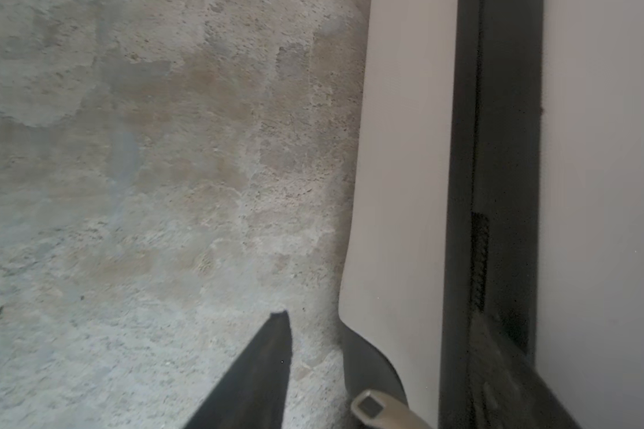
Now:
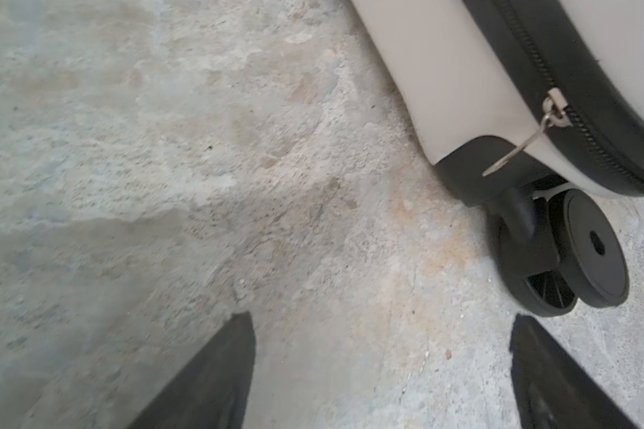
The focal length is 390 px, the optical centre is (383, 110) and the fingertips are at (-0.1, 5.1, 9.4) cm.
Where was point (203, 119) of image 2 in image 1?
[258, 314]
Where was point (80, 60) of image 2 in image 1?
[160, 236]
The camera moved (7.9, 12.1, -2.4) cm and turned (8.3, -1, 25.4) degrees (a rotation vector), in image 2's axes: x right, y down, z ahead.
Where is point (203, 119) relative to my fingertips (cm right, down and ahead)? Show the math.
Same point in image 1: (258, 314)
Lens distortion: small
Corrected for the turn = (258, 314) rotated by (-8.3, 1, -25.4) degrees = (375, 427)
Parallax in y = 427 - 119 = 308 px
Pixels from centre = 427 - 110 = 317 px
Depth = (focal length × move down - pixels from centre × move ahead) / parallax = (390 × 12.1 - 317 × (-2.4)) / 308 = (4719 - (-760.8)) / 308 = 5479.8 / 308 = 17.8 cm
Right of the camera = (x - centre x) × depth / focal length = (203 - 383) × 17.8 / 390 = -8.2 cm
Down from the camera = (y - centre y) × depth / focal length = (119 - 110) × 17.8 / 390 = 0.4 cm
From the fingertips = (right, down, depth) - fingertips = (-8.2, 0.4, 17.8) - (-0.1, 5.1, 9.4) = (-8.1, -4.7, 8.4) cm
Is that point where the fingertips would close? no
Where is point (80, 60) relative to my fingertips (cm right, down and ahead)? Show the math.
Same point in image 1: (160, 236)
Lens distortion: small
Corrected for the turn = (160, 236) rotated by (-8.3, 1, -25.4) degrees = (245, 389)
Parallax in y = 389 - 60 = 329 px
Pixels from centre = 389 - 110 = 279 px
Depth = (focal length × move down - pixels from centre × move ahead) / parallax = (390 × 12.1 - 279 × (-2.4)) / 329 = (4719 - (-669.6)) / 329 = 5388.6 / 329 = 16.4 cm
Right of the camera = (x - centre x) × depth / focal length = (80 - 383) × 16.4 / 390 = -12.7 cm
Down from the camera = (y - centre y) × depth / focal length = (60 - 110) × 16.4 / 390 = -2.1 cm
From the fingertips = (right, down, depth) - fingertips = (-12.7, -2.1, 16.4) - (-0.1, 5.1, 9.4) = (-12.6, -7.2, 7.0) cm
Is that point where the fingertips would close? no
